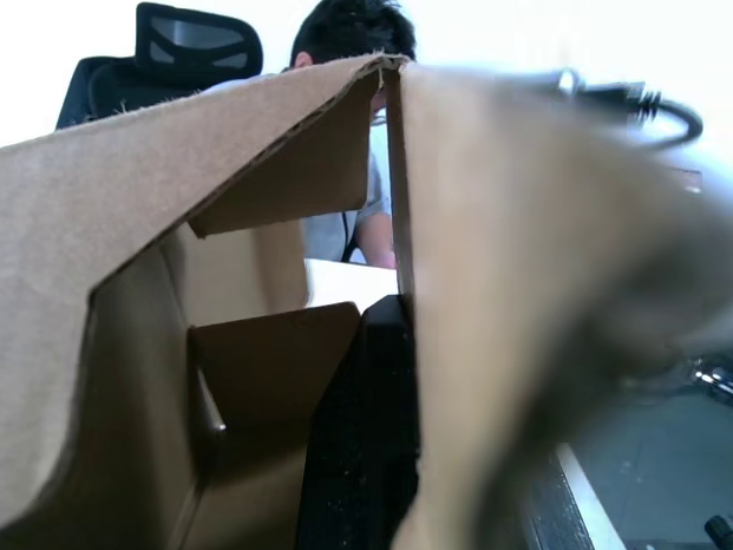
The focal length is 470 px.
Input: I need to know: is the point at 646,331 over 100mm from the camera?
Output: nope
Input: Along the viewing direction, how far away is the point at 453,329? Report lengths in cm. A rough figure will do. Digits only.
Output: 6
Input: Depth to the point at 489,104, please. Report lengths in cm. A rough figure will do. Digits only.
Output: 7
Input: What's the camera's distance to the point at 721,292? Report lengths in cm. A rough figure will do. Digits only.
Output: 8
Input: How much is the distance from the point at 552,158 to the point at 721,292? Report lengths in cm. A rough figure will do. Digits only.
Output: 4
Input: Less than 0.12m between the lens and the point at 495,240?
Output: yep
